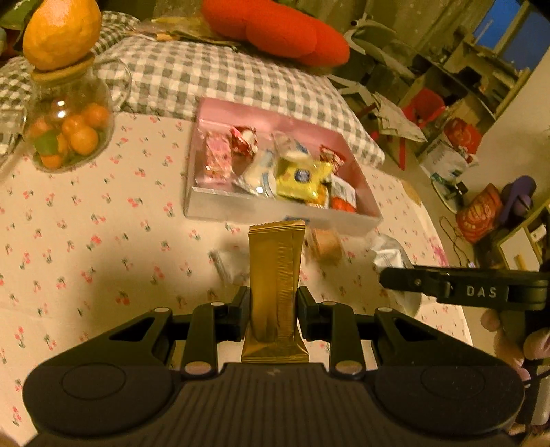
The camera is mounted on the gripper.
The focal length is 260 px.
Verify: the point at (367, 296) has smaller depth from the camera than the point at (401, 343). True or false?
False.
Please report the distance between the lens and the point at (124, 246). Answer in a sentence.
The camera is 0.225 m from the point at (124, 246).
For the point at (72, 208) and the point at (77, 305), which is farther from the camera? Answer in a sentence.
The point at (72, 208) is further away.
